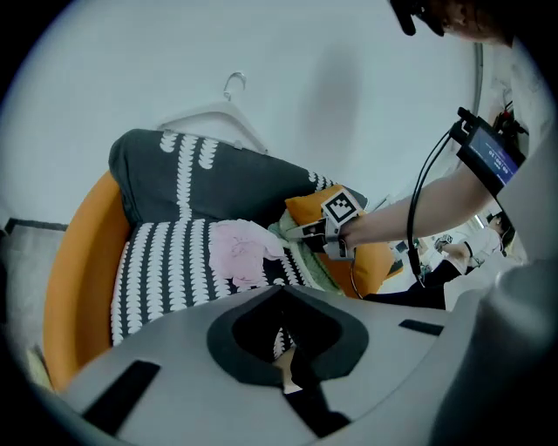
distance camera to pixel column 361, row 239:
25.8 centimetres
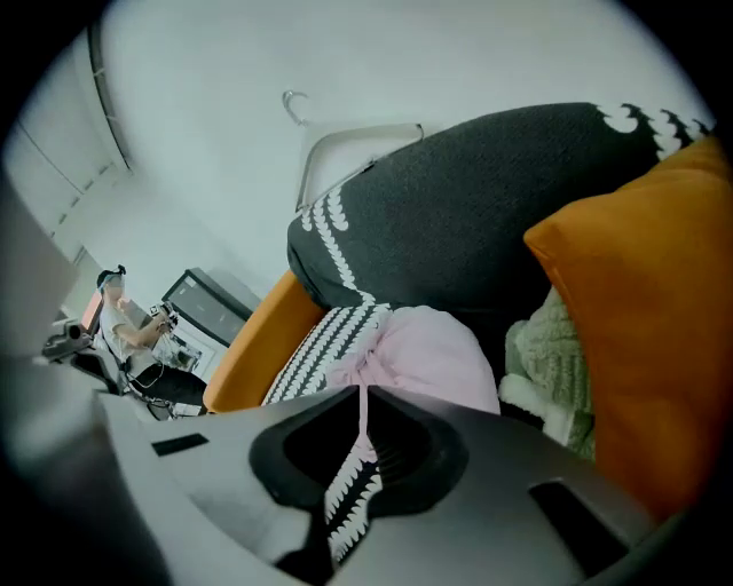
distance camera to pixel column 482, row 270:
23.9 centimetres
